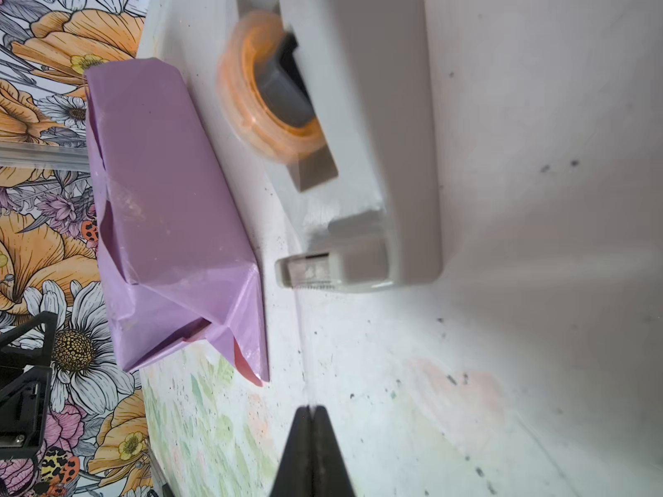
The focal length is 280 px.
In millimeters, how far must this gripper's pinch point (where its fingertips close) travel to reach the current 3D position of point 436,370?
54

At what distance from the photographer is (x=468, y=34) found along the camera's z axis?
94 mm

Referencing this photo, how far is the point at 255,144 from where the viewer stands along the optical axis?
0.301ft

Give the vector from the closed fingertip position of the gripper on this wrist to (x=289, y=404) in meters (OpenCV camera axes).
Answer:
(-0.022, 0.047, 0.096)

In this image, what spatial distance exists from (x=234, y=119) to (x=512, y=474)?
0.14 metres

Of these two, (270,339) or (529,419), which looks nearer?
(529,419)

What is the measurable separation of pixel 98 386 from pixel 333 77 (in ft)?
3.02

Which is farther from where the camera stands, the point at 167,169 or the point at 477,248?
the point at 167,169

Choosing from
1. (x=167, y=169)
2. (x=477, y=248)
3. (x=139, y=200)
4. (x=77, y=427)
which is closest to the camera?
(x=477, y=248)

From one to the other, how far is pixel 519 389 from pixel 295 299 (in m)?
0.12

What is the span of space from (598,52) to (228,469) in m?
0.38

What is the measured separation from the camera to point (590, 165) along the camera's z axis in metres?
0.08

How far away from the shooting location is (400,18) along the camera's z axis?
0.09m

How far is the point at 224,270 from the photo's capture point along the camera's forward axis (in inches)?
6.99

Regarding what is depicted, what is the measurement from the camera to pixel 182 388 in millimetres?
380

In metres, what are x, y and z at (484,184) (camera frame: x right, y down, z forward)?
(0.048, -0.019, 0.094)

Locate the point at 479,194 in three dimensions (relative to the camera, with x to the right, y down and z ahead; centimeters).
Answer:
(4.8, -1.6, 9.5)

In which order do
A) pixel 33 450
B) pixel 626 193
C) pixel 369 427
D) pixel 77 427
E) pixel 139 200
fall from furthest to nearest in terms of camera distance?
pixel 77 427 > pixel 33 450 > pixel 139 200 > pixel 369 427 > pixel 626 193

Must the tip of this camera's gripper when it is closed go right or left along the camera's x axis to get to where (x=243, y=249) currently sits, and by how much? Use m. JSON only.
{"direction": "left", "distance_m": 0.054}

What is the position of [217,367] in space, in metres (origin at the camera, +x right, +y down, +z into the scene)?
(-0.120, 0.117, 0.276)

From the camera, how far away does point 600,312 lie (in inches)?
3.07

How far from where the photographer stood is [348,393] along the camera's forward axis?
14.6cm

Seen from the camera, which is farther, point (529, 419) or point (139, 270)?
point (139, 270)

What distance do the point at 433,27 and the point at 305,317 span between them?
0.14 m

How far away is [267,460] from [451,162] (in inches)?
9.56

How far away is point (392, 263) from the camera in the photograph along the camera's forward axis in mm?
91

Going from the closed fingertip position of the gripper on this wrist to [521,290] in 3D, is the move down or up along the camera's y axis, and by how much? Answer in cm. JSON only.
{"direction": "up", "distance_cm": 4.3}
